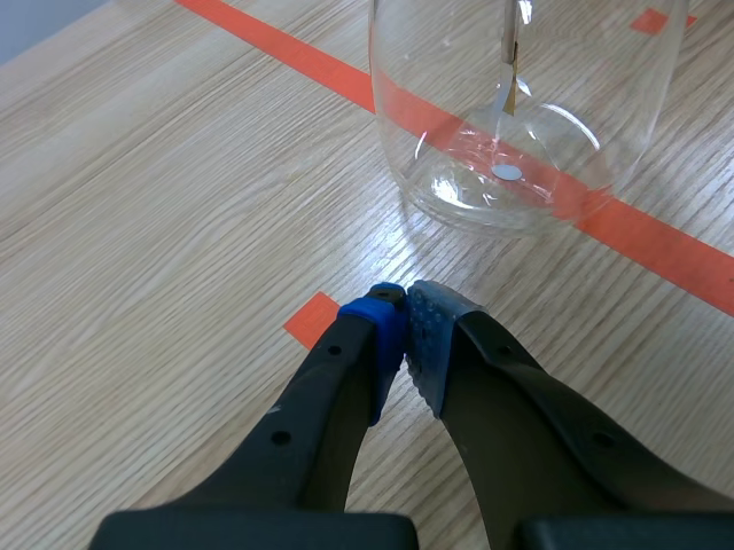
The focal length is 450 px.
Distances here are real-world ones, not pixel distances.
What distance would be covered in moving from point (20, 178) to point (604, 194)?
30.9 centimetres

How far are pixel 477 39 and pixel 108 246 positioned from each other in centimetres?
21.2

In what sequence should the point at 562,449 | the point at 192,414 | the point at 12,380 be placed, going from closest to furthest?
the point at 562,449 → the point at 192,414 → the point at 12,380

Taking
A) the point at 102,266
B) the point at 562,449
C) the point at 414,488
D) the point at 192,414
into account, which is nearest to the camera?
the point at 562,449

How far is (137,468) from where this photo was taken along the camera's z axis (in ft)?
0.498

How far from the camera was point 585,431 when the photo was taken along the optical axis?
6.8 centimetres

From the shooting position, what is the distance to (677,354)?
5.26 inches

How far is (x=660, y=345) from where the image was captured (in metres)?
0.136

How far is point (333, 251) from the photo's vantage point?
181 mm

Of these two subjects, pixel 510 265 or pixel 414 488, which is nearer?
pixel 414 488

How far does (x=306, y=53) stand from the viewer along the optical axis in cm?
26.1

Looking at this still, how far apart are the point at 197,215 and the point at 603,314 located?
17.4cm

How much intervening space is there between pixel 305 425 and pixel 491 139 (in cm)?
16.3

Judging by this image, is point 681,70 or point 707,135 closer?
point 707,135

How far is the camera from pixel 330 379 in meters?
0.082

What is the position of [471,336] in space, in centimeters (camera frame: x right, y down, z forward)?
(2.1, 1.1, 9.5)

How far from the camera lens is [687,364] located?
0.131 m

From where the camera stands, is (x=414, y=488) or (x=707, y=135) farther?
(x=707, y=135)

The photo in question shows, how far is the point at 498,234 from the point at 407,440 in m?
0.082

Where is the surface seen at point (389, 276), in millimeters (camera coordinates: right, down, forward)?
(7, -3, 169)

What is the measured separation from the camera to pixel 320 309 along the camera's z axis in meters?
0.168

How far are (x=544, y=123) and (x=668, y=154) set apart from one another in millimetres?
49

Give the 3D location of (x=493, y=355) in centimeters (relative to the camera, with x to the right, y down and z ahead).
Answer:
(2.4, 1.4, 8.9)
